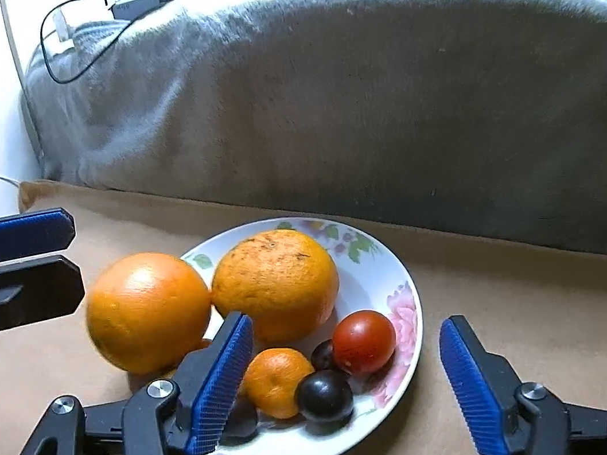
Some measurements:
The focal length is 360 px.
- Euclidean the red cherry tomato near (364, 337)–the dark fruit near (323, 393): 0.03 metres.
- the dark fruit near (323, 393) distance from viewpoint: 0.14 metres.
- object width the red cherry tomato: 0.03 metres.
- the red cherry tomato distance from lens: 0.16 metres.
